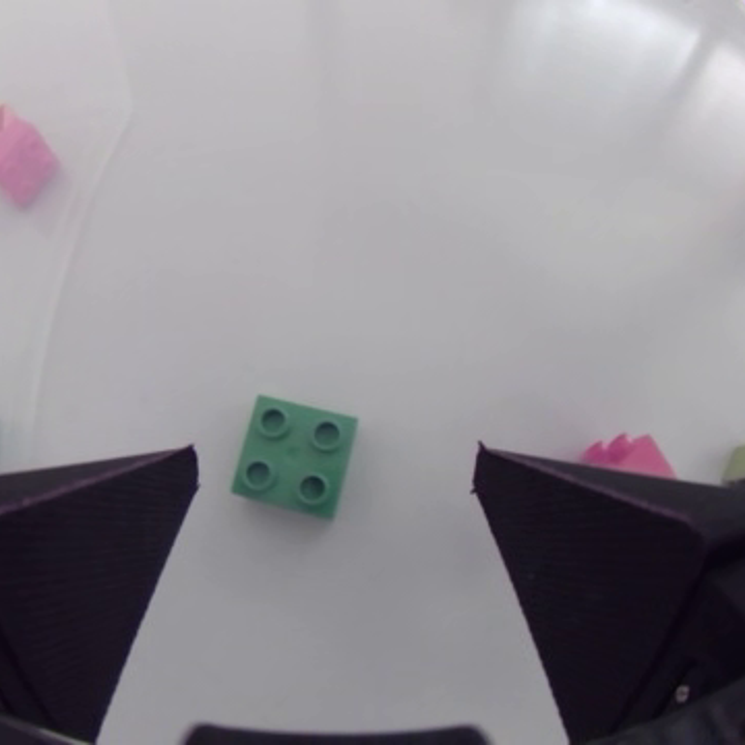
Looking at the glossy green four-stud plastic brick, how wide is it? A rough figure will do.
3 cm.

